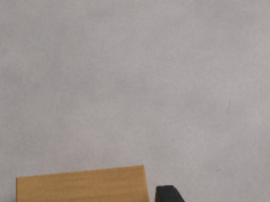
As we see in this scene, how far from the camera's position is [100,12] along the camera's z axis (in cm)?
21.8

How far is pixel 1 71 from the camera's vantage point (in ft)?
0.657

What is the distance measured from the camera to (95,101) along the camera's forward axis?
0.196 meters

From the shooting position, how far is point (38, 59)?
0.204 meters

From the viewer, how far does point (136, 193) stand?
0.147m

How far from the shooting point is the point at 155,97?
19.8 centimetres

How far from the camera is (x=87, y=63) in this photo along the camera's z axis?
0.670 feet

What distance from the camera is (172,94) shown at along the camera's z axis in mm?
199

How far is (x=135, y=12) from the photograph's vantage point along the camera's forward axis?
0.218m
